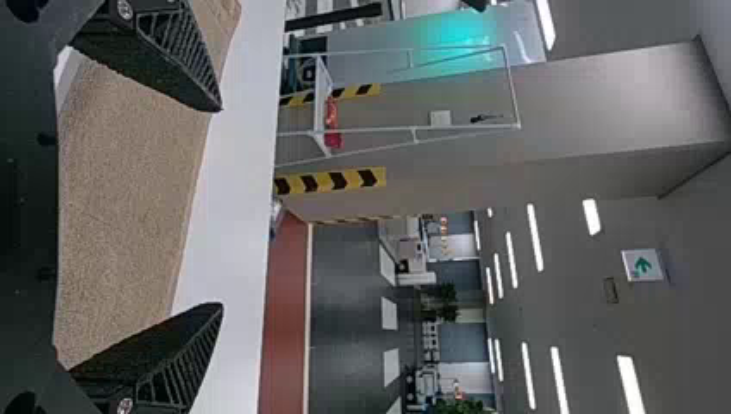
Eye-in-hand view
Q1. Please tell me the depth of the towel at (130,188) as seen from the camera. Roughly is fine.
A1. approx. 0.4 meters

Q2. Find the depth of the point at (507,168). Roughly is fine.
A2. approx. 2.2 meters

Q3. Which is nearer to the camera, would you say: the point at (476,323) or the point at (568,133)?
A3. the point at (568,133)

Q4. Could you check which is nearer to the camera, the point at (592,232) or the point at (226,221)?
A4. the point at (226,221)

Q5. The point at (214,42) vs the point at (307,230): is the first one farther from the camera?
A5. no

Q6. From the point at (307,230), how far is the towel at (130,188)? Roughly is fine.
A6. approx. 2.9 meters

